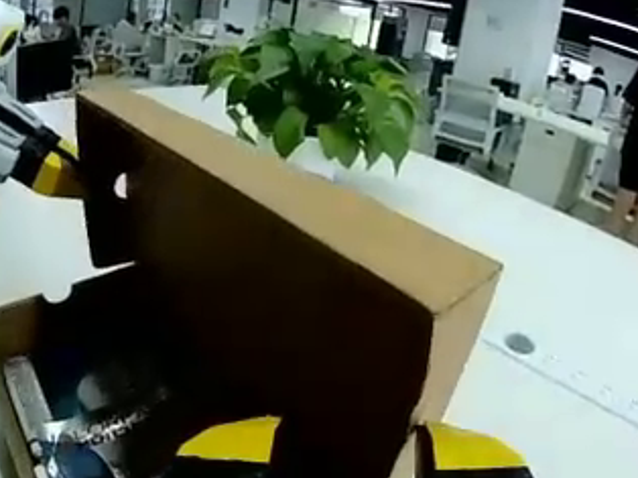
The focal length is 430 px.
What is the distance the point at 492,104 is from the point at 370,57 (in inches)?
108.94

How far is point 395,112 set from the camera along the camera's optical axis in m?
0.658

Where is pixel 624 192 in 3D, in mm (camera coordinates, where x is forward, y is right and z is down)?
(2176, 1898, -275)

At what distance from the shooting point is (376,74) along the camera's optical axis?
0.646 m

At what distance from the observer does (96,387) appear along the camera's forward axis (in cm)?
29.5

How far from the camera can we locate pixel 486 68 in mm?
4947

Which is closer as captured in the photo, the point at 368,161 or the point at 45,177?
the point at 45,177

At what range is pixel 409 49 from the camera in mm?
5496

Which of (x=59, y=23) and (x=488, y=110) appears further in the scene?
(x=59, y=23)

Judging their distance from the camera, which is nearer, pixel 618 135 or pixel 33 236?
pixel 33 236

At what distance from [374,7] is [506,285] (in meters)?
5.753

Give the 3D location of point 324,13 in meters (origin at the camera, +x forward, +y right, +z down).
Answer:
(5.464, 0.034, -3.173)

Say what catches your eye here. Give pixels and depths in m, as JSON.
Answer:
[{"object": "shoe box", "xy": [37, 399], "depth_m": 0.266}]

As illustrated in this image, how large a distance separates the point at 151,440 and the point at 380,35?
19.766 ft

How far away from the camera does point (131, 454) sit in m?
0.221

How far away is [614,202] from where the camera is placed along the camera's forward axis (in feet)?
7.399

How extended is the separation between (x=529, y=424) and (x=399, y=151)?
0.458 meters

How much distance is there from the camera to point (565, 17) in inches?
199.14
